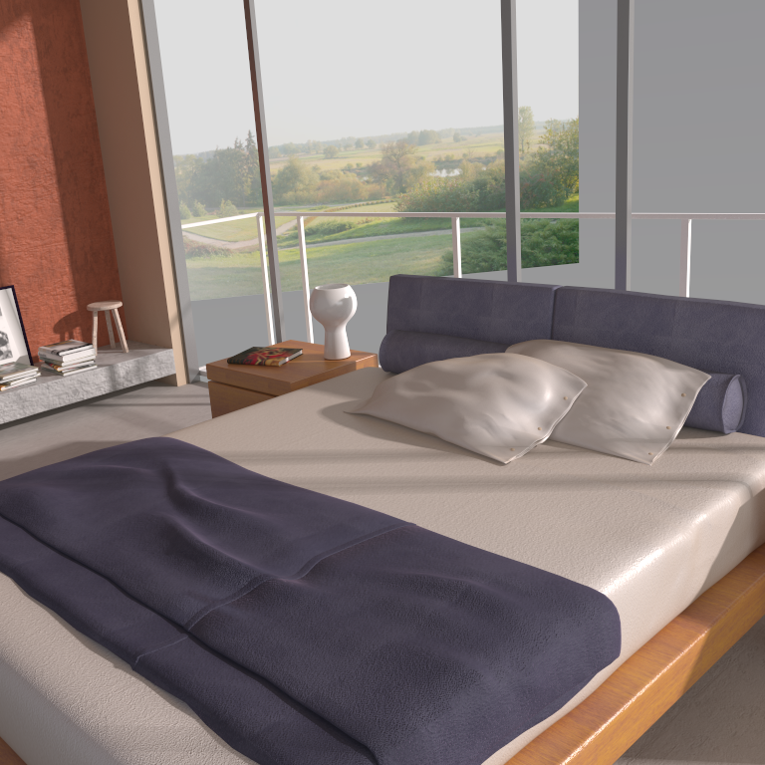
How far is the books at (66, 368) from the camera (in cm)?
577.5
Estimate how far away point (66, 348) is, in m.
5.73
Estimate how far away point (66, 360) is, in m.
5.75
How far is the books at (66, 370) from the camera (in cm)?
577.6
